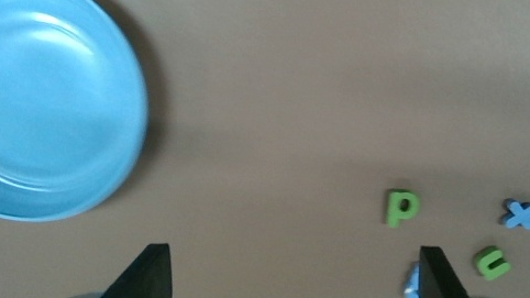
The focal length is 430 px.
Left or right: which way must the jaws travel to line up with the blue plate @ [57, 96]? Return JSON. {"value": "left"}
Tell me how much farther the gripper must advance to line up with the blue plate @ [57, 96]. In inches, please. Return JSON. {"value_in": 7.0}
